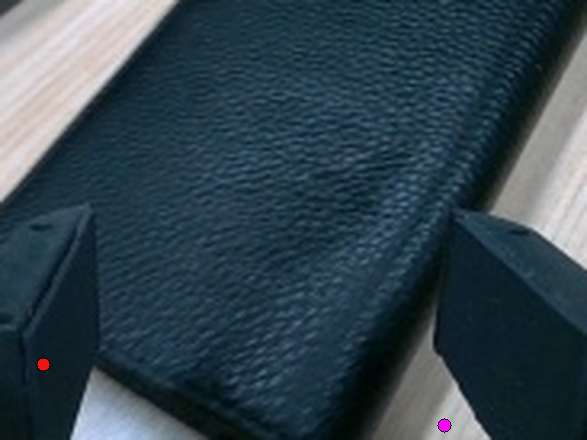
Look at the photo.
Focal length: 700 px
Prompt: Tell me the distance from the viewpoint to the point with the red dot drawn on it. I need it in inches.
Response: 2.8

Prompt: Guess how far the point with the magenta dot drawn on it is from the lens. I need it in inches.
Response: 5.1

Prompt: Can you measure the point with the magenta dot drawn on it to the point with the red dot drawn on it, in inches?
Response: 3.2

